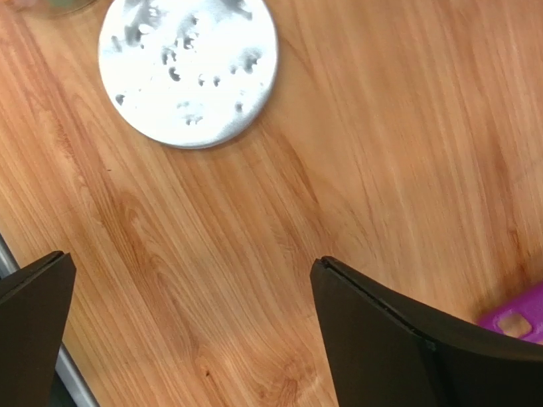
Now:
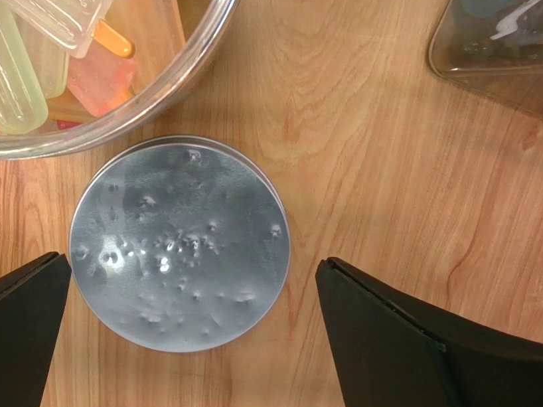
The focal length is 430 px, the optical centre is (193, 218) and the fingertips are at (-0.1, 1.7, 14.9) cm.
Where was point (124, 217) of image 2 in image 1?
[130, 44]
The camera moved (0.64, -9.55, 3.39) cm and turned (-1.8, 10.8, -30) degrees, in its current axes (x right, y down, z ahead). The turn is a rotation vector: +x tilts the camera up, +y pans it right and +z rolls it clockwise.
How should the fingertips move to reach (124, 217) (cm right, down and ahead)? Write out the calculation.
Same point in image 1: (130, 44)
Lens distortion: small
Corrected for the turn = (130, 44) rotated by (1.8, -10.8, 30) degrees = (151, -6)
Disparity in y = -6 − 217 = -223 px
Pixels from centre = -6 − 218 = -224 px
Depth = (focal length × move down − pixels from centre × move ahead) ÷ disparity = (430 × (-9.55) − (-224) × 3.39) ÷ (-223) = (-4106.5 − (-759.36)) ÷ (-223) = -3347.14 ÷ (-223) = 15.0 cm
Right of the camera = (x − centre x) × depth ÷ focal length = (124 − 193) × 15.0 ÷ 430 = -2.4 cm
Down from the camera = (y − centre y) × depth ÷ focal length = (217 − 218) × 15.0 ÷ 430 = 0.0 cm
Offset = (right, down, depth) − fingertips = (-2.4, 0.0, 15.0) − (-0.1, 1.7, 14.9) = (-2.3, -1.7, 0.1) cm
Between the fingers? maybe
